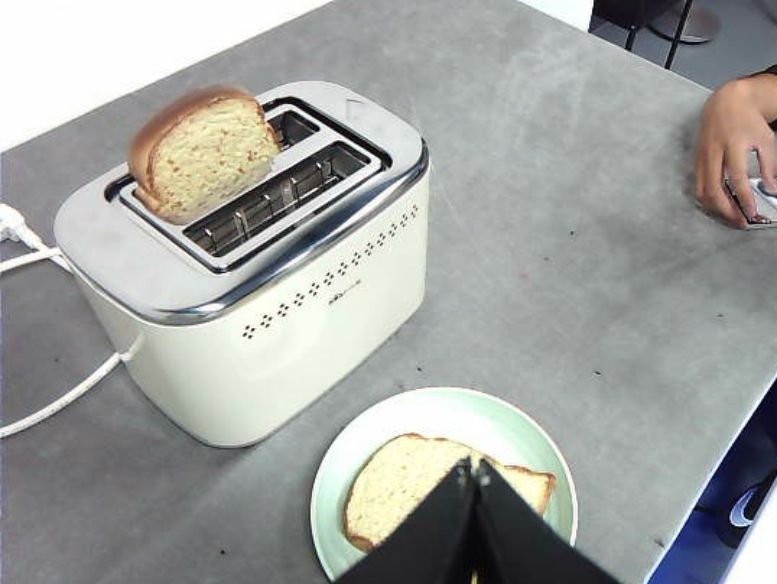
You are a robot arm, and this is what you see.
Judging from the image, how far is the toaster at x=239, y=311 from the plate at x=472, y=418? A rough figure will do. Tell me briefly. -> I get 9 in.
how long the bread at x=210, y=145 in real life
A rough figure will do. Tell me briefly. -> It measures roughly 4 in.
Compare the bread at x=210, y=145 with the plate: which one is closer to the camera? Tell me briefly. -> The bread is nearer.
